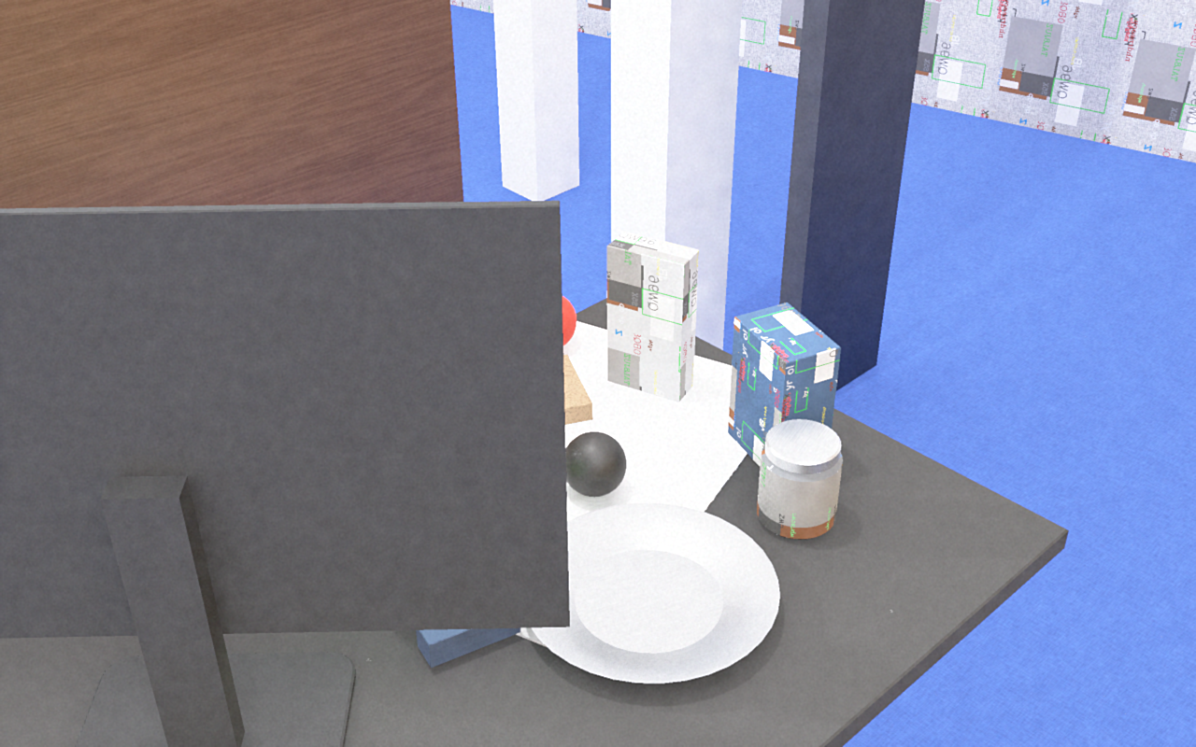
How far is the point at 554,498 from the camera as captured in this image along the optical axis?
0.98 meters

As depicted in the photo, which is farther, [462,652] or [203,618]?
[462,652]

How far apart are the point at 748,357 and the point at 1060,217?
2.42 metres

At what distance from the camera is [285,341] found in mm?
901

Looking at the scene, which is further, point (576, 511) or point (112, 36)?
point (112, 36)

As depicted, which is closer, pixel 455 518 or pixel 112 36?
pixel 455 518

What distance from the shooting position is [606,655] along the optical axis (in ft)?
3.86

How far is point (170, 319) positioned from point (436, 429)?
0.19 metres

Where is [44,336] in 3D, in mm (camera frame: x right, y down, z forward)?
(-369, -25, 895)

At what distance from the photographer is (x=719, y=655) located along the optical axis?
117.0 cm

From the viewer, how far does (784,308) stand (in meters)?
1.39

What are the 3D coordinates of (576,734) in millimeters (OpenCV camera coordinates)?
(-18, 301, 1121)

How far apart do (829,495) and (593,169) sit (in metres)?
2.58

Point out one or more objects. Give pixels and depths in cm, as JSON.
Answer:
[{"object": "jar", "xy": [799, 479], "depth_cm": 127.5}, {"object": "box", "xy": [778, 374], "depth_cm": 132.6}]

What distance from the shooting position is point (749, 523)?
1.34 m

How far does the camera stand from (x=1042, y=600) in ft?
7.64

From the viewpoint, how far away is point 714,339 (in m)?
2.77

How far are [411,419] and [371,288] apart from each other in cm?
10.8
